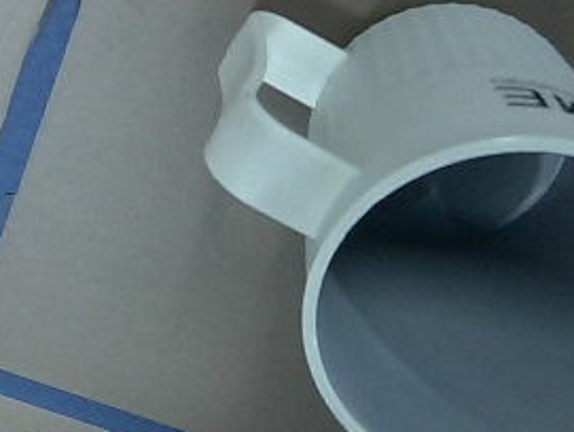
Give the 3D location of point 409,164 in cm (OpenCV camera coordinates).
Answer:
(2.3, -1.0, 18.2)

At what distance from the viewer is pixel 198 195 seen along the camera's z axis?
29.2 centimetres

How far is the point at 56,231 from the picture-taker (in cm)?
29.7

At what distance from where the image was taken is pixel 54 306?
1.018ft

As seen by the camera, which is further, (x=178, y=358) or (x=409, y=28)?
(x=178, y=358)

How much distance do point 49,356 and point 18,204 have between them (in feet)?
0.18

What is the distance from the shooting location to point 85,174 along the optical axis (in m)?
0.29

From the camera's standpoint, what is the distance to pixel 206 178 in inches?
11.40

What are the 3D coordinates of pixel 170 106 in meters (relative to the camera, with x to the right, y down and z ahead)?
(-0.033, -0.031, 0.278)

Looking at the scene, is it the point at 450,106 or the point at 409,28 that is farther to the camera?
the point at 409,28

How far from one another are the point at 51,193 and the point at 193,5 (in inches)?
2.87

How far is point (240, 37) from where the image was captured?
241mm

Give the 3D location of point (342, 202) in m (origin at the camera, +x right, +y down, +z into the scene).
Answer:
(0.011, -0.003, 0.191)

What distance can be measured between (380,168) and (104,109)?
11.6 cm

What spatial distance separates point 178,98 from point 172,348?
8.6 cm

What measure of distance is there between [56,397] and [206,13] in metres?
0.14

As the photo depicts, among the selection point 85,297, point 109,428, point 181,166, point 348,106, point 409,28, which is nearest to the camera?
point 348,106

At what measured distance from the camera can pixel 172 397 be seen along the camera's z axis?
327mm

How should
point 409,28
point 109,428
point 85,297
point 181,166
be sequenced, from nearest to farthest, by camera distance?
1. point 409,28
2. point 181,166
3. point 85,297
4. point 109,428

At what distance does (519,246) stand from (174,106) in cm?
10.5

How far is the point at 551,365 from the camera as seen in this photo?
242 mm

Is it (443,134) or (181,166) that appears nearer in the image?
(443,134)

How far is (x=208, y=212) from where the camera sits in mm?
295
